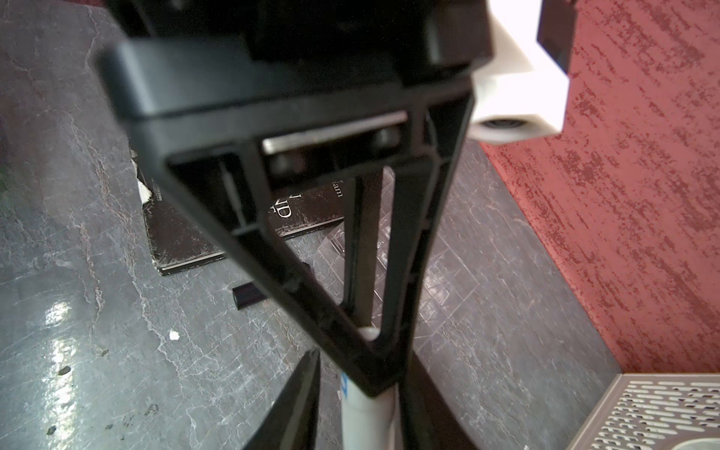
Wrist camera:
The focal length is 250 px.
### How much lateral travel brings the tool tip in line with the dark book located at (x=181, y=249) (cm)?
left: 15.6 centimetres

### Along the gripper's pointing direction, would the dark book located at (x=181, y=249) lie beyond a 6 centimetres advance?
yep

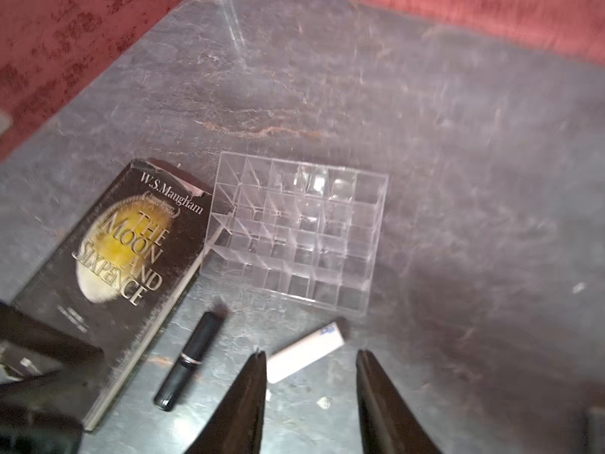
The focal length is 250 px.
### How much lateral travel brings the tool tip in line with the dark book located at (x=111, y=281) (cm)?
left: 19.1 centimetres

### Along the gripper's pointing direction, would the dark book located at (x=111, y=281) lie beyond a 20 centimetres advance?
nope

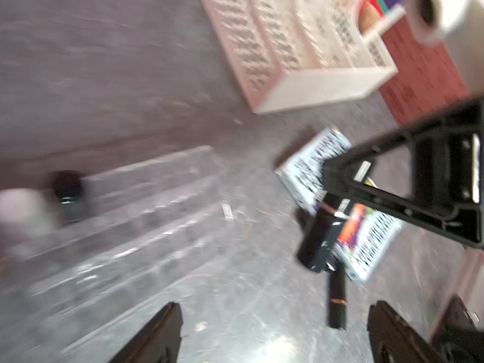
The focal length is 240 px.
### How much lateral travel brings the tool tip in line with the organizer located at (x=303, y=59) (cm)?
right: 4.4 centimetres

### Along the gripper's pointing direction, would the organizer located at (x=303, y=59) lie beyond a 50 centimetres advance?
nope

